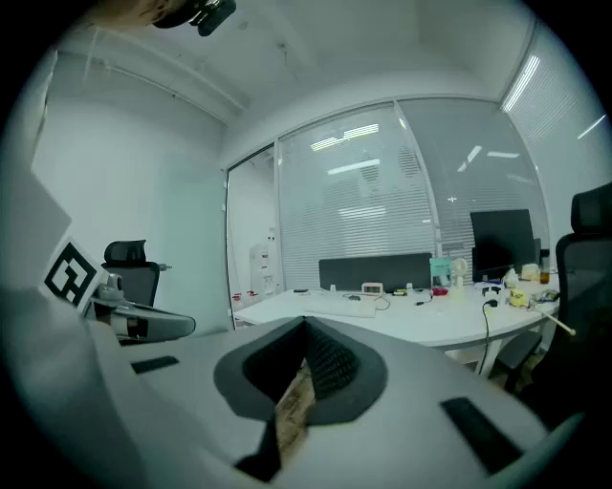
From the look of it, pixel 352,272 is 1.00 metres from the camera.
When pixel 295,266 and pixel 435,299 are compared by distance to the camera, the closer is pixel 435,299.
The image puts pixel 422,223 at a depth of 0.85 metres.
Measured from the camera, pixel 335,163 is 1.16 metres away.
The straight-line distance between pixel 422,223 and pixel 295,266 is 1.07 metres.
